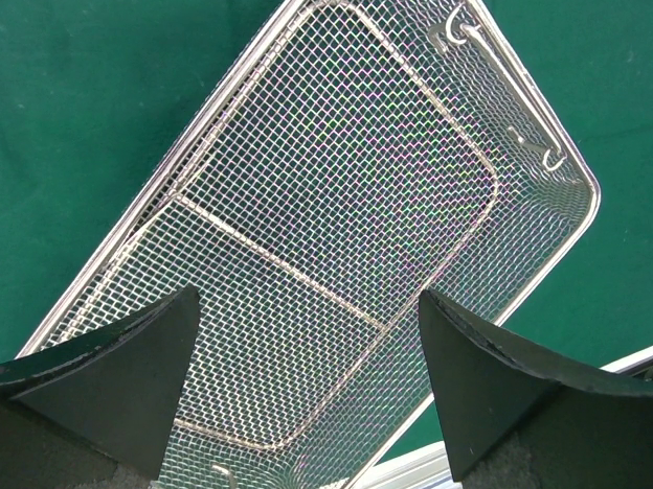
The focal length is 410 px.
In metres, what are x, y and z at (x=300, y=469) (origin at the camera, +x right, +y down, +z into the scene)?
(-0.023, 0.198, 0.356)

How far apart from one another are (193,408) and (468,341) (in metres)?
0.275

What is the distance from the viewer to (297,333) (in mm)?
325

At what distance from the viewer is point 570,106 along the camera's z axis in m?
0.331

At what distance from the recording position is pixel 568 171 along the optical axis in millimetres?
278

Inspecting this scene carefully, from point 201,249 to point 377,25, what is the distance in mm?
178

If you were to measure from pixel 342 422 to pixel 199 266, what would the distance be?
7.38 inches

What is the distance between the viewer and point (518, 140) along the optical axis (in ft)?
0.936

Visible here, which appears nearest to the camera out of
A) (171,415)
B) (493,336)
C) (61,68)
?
(493,336)

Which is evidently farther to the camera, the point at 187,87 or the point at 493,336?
the point at 187,87

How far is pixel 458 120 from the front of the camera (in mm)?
299

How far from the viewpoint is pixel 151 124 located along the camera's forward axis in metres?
0.231

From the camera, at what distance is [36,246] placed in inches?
9.22

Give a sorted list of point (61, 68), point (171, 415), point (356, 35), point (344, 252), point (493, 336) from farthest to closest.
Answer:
point (344, 252)
point (356, 35)
point (61, 68)
point (171, 415)
point (493, 336)

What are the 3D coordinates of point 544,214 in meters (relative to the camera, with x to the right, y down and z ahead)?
(0.167, -0.023, 0.315)

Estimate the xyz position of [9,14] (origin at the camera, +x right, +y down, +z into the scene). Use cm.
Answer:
(-14.9, -10.9, 19.3)

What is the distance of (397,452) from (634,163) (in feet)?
1.208

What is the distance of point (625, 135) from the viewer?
1.200ft

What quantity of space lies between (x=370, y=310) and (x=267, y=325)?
8.7cm

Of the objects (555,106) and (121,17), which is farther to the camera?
(555,106)

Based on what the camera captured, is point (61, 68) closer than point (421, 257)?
Yes

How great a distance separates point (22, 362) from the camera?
3.16 inches

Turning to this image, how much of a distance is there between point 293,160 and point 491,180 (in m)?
0.165
